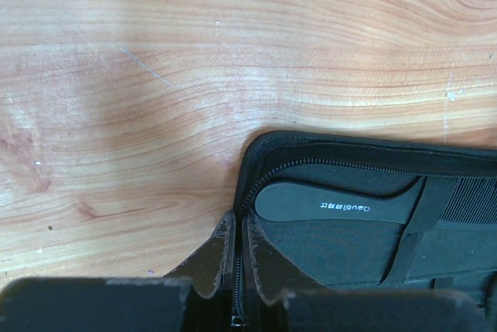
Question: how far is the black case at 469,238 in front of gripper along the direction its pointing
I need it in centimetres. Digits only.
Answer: 2.1

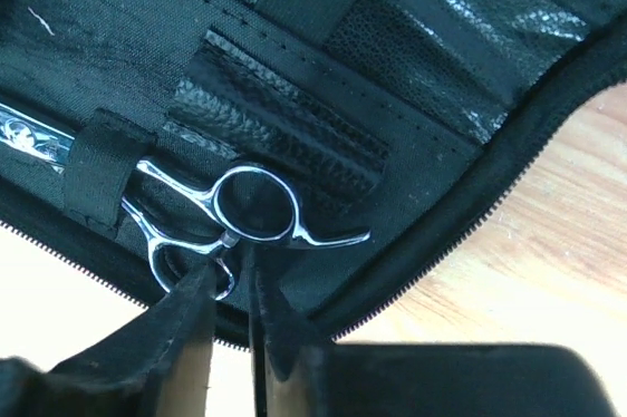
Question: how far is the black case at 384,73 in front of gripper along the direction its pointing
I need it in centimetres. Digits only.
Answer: 1.7

